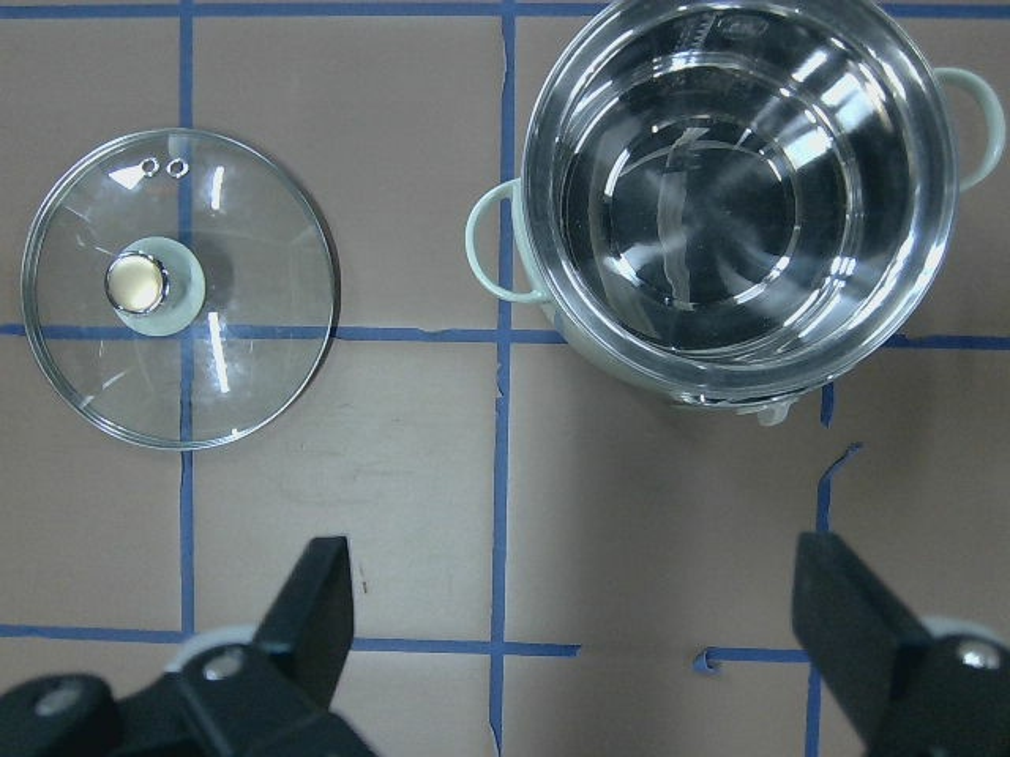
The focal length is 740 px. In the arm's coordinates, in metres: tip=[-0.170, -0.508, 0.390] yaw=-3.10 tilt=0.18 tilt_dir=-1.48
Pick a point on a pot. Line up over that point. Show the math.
Pot: at (734, 196)
Where the gripper would land: (551, 415)
Gap right in the image ≈ 0.123 m
Gap up in the image ≈ 0.150 m
Image right, in the arm's axes = (cos(yaw), sin(yaw)) = (cos(-3.10), sin(-3.10)) = (-0.999, -0.042)
Image up, in the arm's axes = (-sin(yaw), cos(yaw)) = (0.042, -0.999)
Move = gap right * image right + gap up * image up = 0.123 * (-0.999, -0.042) + 0.150 * (0.042, -0.999) = (-0.117, -0.155) m
Goal = tip + move = (-0.170, -0.508) + (-0.117, -0.155) = (-0.287, -0.663) m
Length of the move = sqrt((-0.117)^2 + (-0.155)^2) = 0.194 m
Lined up before moving (within 0.02 m)? 0.194 >= 0.02, so no
